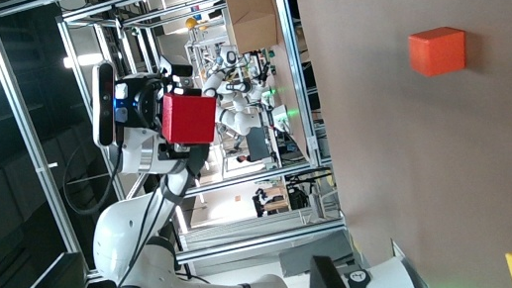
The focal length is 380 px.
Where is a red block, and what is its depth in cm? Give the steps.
Pixel: (437, 49)
Edges: (437, 29), (437, 74)
Size in pixels = 74 - 29 = 45 px
Real size: about 6.1 cm
Distance from the camera = focal length * real size / size in pixels = 380 * 6.1 / 45 = 51.5 cm
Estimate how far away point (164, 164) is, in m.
0.560
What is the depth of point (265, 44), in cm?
247.5
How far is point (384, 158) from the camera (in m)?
0.905
